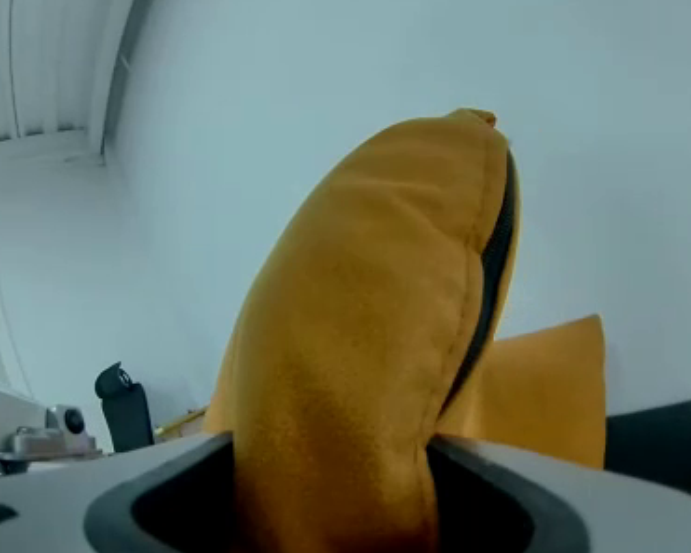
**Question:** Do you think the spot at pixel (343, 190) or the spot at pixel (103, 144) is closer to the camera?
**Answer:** the spot at pixel (343, 190)

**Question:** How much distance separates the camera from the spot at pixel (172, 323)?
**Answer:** approx. 5.2 feet

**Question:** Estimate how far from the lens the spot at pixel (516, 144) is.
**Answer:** approx. 1.2 feet

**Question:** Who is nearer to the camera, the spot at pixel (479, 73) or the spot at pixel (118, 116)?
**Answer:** the spot at pixel (479, 73)

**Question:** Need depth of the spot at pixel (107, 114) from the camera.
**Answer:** approx. 4.7 feet

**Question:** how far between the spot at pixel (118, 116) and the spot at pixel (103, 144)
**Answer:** approx. 1.0 feet

